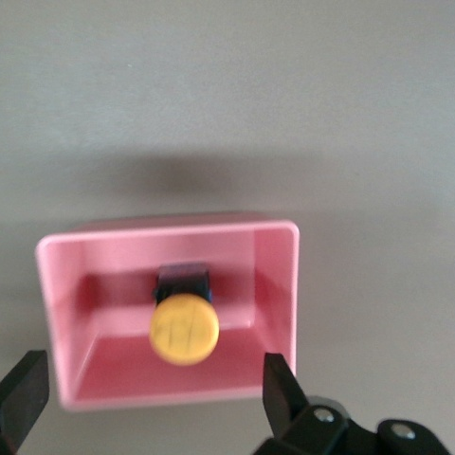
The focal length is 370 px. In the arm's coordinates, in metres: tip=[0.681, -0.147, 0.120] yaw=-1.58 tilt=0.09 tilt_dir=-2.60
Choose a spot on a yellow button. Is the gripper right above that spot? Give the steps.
Yellow button: pixel (184, 331)
Spot straight below the gripper: (159, 322)
Gap right in the image ≈ 0.014 m
Gap up in the image ≈ -0.005 m
Image right, in the arm's axes = (cos(yaw), sin(yaw)) = (cos(-1.58), sin(-1.58)) = (-0.009, -1.000)
Image up, in the arm's axes = (-sin(yaw), cos(yaw)) = (1.000, -0.009)
Move = gap right · image right + gap up · image up = 0.014 · (-0.009, -1.000) + (-0.005) · (1.000, -0.009) = (-0.005, -0.014) m
New position = tip + move = (0.681, -0.147) + (-0.005, -0.014) = (0.676, -0.161) m
Length of the move = √((-0.005)² + (-0.014)²) = 0.015 m
Lined up (within 0.02 m)? 0.015 < 0.02, so yes
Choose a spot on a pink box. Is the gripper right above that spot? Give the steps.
Pink box: pixel (98, 270)
Spot straight below the gripper: (159, 322)
Gap right in the image ≈ -0.046 m
Gap up in the image ≈ 0.007 m
Image right, in the arm's axes = (cos(yaw), sin(yaw)) = (cos(-1.58), sin(-1.58)) = (-0.009, -1.000)
Image up, in the arm's axes = (-sin(yaw), cos(yaw)) = (1.000, -0.009)
Move = gap right · image right + gap up · image up = -0.046 · (-0.009, -1.000) + 0.007 · (1.000, -0.009) = (0.007, 0.046) m
New position = tip + move = (0.681, -0.147) + (0.007, 0.046) = (0.688, -0.101) m
Length of the move = √(0.007² + 0.046²) = 0.047 m
Lined up (within 0.02 m)? 0.047 ≥ 0.02, so no
